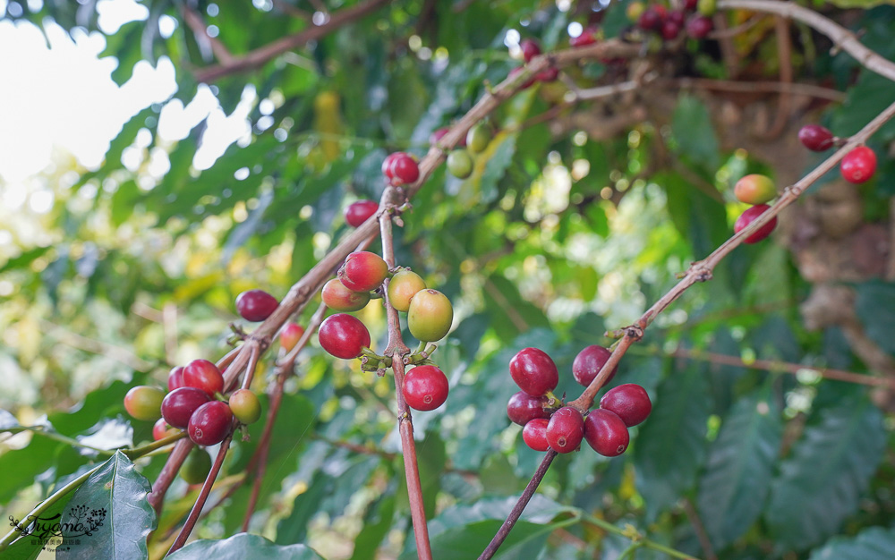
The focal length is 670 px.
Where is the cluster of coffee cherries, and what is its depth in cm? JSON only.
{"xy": [400, 298], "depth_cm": 22.5}
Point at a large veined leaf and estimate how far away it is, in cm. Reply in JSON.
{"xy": [243, 549], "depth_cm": 21.6}
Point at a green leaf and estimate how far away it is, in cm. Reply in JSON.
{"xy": [740, 469], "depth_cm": 51.7}
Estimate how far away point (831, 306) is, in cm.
58.9
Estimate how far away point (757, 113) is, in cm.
62.7
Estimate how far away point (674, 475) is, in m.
0.49
